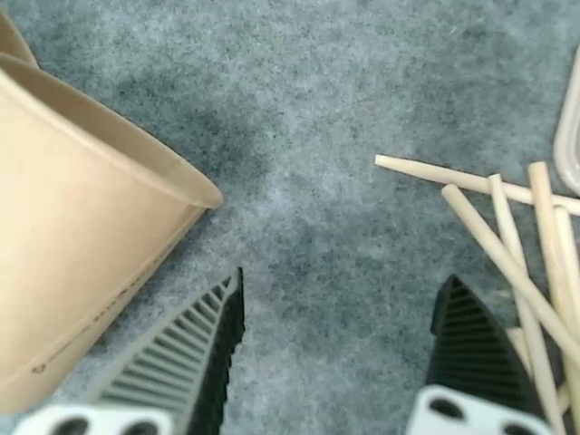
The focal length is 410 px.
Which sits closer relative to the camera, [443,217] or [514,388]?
[514,388]

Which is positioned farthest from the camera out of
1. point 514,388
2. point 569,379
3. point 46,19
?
point 46,19

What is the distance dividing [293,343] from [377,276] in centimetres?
3.9

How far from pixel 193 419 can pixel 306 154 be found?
0.354ft

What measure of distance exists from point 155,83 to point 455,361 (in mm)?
151

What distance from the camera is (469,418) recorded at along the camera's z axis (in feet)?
0.225

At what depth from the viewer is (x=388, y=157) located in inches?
6.14

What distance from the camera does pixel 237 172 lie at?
0.534 feet

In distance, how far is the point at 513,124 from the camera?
0.510 ft

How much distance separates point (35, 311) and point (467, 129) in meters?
0.152

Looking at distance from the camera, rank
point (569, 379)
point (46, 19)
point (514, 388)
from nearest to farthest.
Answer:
point (514, 388), point (569, 379), point (46, 19)

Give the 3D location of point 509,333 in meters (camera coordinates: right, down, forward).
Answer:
(0.076, 0.039, 0.139)

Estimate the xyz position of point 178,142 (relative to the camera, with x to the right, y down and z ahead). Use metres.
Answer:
(-0.042, -0.030, 0.168)

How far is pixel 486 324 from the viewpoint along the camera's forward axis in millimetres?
95

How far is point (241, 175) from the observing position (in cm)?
16.2

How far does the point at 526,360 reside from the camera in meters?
0.137

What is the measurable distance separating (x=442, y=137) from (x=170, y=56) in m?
0.116

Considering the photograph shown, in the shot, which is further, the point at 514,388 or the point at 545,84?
the point at 545,84

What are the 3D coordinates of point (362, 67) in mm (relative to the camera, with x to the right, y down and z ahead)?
(33, -60, 166)

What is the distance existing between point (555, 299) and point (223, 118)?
0.136 meters

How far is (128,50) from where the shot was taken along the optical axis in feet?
0.581

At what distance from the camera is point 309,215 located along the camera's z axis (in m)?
0.157
